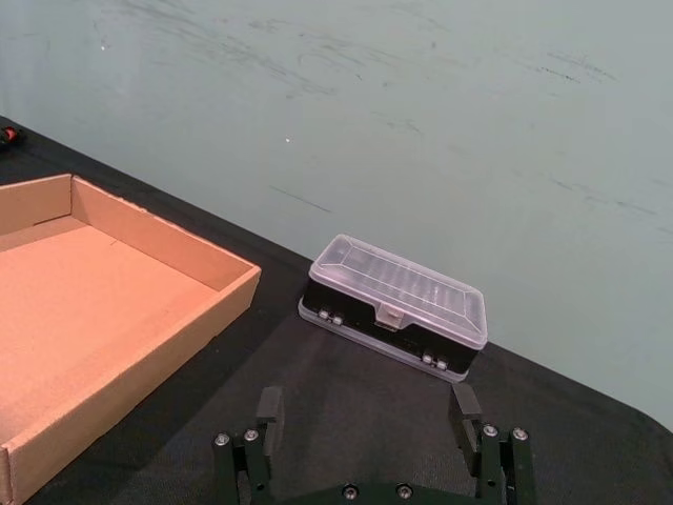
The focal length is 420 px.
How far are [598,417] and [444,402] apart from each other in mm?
170

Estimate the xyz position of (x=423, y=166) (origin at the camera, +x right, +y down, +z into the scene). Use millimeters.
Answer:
(136, -135, 645)

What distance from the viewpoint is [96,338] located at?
27.0cm

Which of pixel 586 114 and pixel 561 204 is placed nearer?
pixel 586 114

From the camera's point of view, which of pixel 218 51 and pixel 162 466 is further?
pixel 218 51

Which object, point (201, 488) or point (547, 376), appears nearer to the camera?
point (201, 488)

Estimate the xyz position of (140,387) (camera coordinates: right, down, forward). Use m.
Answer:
(-0.110, 0.075, 0.231)

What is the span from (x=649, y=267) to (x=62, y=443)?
700 millimetres

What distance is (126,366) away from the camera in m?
0.209

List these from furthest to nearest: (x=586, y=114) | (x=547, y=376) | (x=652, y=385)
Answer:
1. (x=652, y=385)
2. (x=586, y=114)
3. (x=547, y=376)

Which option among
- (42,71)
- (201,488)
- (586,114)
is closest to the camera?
(201,488)

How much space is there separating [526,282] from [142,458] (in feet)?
1.964

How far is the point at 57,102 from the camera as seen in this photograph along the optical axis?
84.7 centimetres

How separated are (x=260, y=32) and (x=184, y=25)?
14.5 cm

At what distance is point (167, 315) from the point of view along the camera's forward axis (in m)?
0.311

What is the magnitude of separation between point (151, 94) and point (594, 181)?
753mm

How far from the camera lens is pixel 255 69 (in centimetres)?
68.1

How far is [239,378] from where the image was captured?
0.281 m

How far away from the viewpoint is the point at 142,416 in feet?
0.769

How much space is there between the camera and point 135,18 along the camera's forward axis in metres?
0.722

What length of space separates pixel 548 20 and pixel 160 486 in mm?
637

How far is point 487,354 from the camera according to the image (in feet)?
1.367

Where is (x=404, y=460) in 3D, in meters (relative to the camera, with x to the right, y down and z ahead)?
(0.045, 0.135, 0.268)
